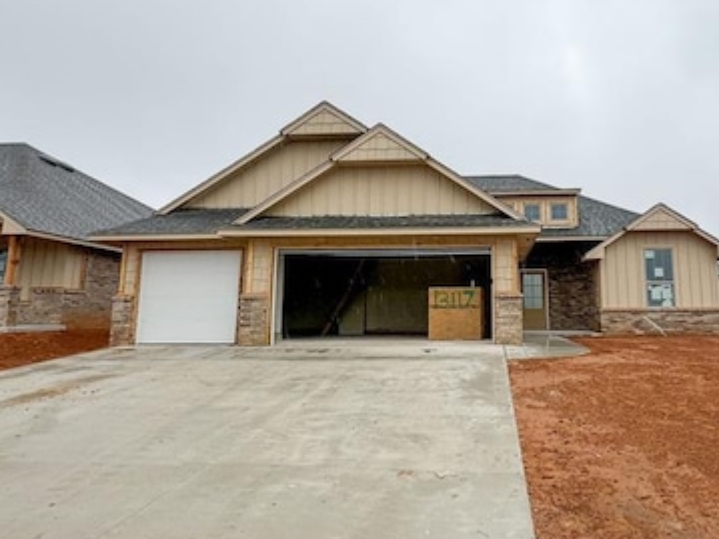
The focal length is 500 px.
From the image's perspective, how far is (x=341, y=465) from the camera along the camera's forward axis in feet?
16.7

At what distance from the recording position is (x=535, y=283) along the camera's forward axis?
59.4 ft

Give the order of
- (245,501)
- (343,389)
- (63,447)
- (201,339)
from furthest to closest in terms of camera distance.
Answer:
(201,339) → (343,389) → (63,447) → (245,501)

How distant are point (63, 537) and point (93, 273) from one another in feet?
58.0

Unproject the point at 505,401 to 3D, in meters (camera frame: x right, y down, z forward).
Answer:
(2.13, 1.88, 6.87)

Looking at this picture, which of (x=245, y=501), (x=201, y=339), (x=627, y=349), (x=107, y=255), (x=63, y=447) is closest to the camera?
(x=245, y=501)

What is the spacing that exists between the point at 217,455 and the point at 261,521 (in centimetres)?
178

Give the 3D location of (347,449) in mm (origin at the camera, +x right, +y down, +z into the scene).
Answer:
(-52, 1911, 5529)

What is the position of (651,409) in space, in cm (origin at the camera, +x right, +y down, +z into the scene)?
(386, 186, 596)

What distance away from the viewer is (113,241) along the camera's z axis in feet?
47.8

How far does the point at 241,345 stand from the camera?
13.4m

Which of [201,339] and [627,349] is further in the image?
[201,339]

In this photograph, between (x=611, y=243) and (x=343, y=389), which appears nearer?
(x=343, y=389)

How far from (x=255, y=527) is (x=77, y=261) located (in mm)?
18098

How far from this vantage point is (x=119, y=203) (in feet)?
82.1

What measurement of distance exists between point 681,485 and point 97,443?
6.12 meters

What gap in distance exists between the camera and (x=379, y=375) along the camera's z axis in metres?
9.11

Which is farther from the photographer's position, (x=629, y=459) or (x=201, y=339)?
(x=201, y=339)

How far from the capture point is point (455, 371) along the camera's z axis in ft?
29.7

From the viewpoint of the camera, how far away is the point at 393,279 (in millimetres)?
19329

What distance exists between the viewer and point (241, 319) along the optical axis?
533 inches

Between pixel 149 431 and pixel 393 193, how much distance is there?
848 cm

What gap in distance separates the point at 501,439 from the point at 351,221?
839cm
